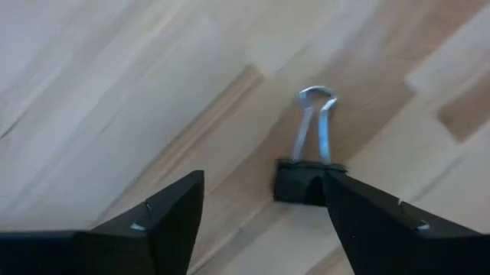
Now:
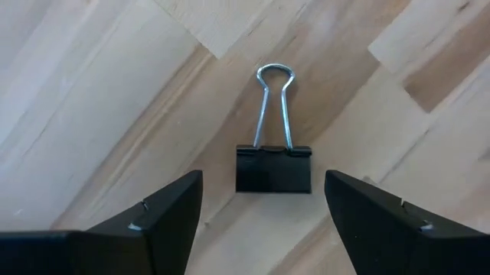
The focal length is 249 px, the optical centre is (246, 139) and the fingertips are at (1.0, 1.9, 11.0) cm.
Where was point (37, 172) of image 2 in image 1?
[90, 168]
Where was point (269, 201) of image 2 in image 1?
[302, 212]
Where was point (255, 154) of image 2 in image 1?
[293, 166]
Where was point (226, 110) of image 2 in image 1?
[269, 125]
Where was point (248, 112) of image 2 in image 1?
[289, 129]
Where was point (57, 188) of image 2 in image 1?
[106, 184]
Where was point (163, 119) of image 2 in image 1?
[212, 127]
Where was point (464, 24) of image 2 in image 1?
out of view
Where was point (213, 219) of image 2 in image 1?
[246, 225]
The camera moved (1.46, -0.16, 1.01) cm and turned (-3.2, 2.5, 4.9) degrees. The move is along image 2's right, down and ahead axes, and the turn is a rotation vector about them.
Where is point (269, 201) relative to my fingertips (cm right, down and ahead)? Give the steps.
Same point in image 1: (302, 212)
Lens distortion: small
Without the rotation = (302, 212) rotated by (3.2, -2.5, -4.9) degrees = (295, 192)
Disparity in x = 295 - 269 = 26 px
Pixels from centre = 295 - 246 = 49 px
Depth = (focal length * move right - pixels from centre * move ahead) / disparity = (249 * 1.46 - 49 * 1.01) / 26 = (363.54 - 49.49) / 26 = 314.05 / 26 = 12.1 cm
Right of the camera = (x - centre x) * depth / focal length = (269 - 246) * 12.1 / 249 = 1.1 cm
Down from the camera = (y - centre y) * depth / focal length = (201 - 139) * 12.1 / 249 = 3.0 cm
Offset = (right, down, depth) - fingertips = (1.1, 3.0, 12.1) - (1.0, 1.9, 11.0) = (0.1, 1.1, 1.1) cm
If I closed now, would that point be between the fingertips? maybe
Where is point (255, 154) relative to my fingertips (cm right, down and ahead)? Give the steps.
Same point in image 1: (293, 166)
Lens distortion: small
Without the rotation = (293, 166) rotated by (3.2, -2.5, -4.9) degrees = (283, 148)
Disparity in x = 283 - 255 = 28 px
Pixels from centre = 283 - 246 = 37 px
Depth = (focal length * move right - pixels from centre * move ahead) / disparity = (249 * 1.46 - 37 * 1.01) / 28 = (363.54 - 37.37) / 28 = 326.17 / 28 = 11.6 cm
Right of the camera = (x - centre x) * depth / focal length = (255 - 246) * 11.6 / 249 = 0.4 cm
Down from the camera = (y - centre y) * depth / focal length = (154 - 139) * 11.6 / 249 = 0.7 cm
Offset = (right, down, depth) - fingertips = (0.4, 0.7, 11.6) - (1.0, 1.9, 11.0) = (-0.6, -1.2, 0.6) cm
If I closed now, would that point be between the fingertips? maybe
